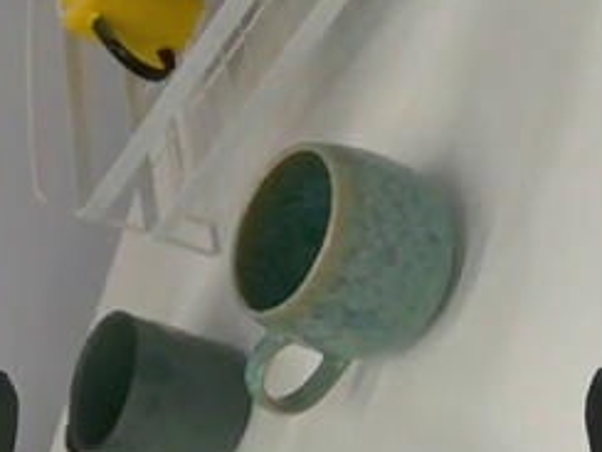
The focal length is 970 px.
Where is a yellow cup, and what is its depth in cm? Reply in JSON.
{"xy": [117, 1], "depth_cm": 70.8}
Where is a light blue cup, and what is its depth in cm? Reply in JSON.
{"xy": [341, 260], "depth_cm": 45.1}
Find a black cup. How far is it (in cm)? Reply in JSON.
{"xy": [161, 396], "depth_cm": 57.5}
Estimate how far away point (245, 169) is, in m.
0.712
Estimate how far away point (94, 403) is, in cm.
62.6
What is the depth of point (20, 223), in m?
0.876
